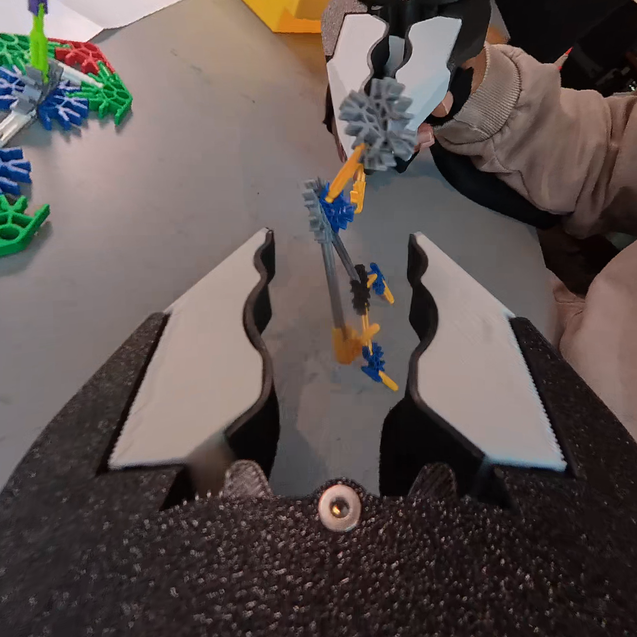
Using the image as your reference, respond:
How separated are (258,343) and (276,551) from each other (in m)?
0.048

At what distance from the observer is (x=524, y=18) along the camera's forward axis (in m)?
0.924

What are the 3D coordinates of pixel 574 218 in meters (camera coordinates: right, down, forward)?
(0.282, -0.111, 0.371)

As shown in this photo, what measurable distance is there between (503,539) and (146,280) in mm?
164

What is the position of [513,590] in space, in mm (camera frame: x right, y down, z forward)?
(24, 32, 47)

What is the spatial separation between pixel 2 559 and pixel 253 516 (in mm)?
34

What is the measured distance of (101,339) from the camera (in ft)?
0.507

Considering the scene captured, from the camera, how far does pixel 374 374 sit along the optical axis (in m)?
0.199

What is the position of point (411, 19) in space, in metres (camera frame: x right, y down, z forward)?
(0.053, -0.171, 0.186)

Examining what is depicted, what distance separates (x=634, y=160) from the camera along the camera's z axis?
307 millimetres

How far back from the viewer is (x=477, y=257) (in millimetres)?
300

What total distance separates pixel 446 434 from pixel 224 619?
4.2 cm

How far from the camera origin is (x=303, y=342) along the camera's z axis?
7.59 inches

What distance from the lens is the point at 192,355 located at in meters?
0.086

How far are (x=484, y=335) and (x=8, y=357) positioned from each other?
156mm

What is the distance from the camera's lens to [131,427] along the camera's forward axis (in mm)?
73

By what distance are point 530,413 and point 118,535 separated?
2.77 inches

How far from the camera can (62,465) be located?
6.8 centimetres
